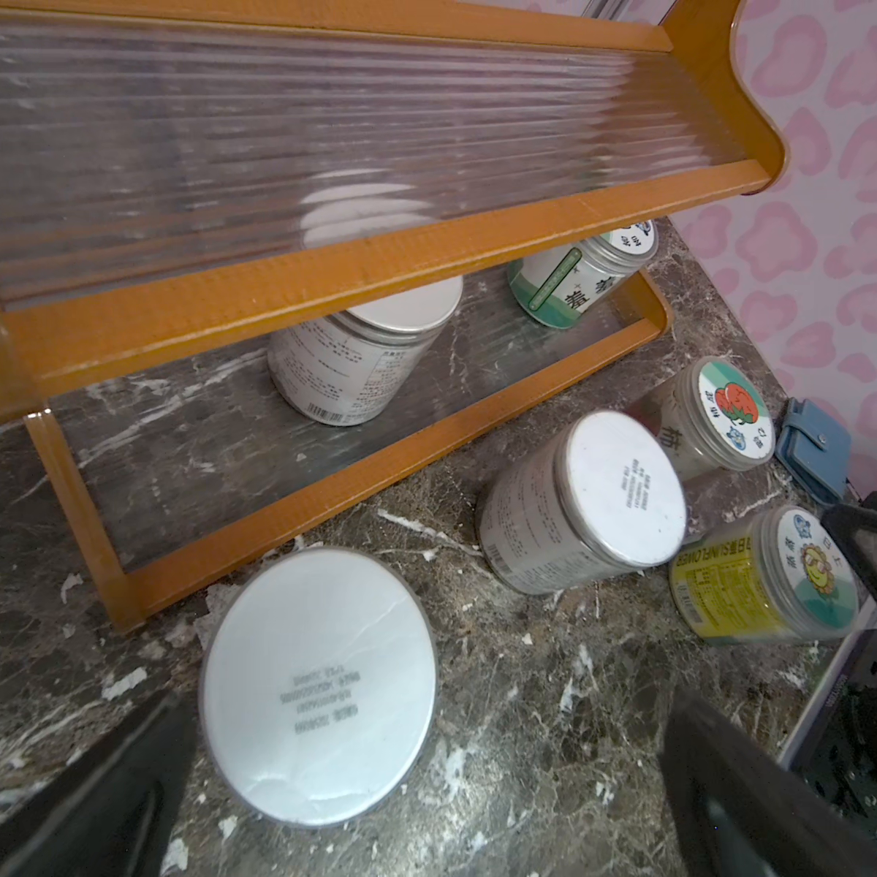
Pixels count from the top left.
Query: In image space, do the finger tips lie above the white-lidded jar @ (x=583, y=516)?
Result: No.
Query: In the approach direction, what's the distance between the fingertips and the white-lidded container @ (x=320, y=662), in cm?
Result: 6.0 centimetres ahead.
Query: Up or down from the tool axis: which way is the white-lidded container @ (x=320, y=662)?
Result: Move down.
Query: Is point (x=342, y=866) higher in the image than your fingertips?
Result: No.
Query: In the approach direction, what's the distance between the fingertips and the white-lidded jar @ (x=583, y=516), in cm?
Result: 14.6 centimetres ahead.
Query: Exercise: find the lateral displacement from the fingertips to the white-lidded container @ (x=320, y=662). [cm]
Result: 3.7 centimetres left, more or less.
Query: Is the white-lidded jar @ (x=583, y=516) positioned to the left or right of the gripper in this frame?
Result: That's right.
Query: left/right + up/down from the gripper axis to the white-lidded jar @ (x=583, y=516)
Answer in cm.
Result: Shift 8.2 centimetres right and 6.0 centimetres down.
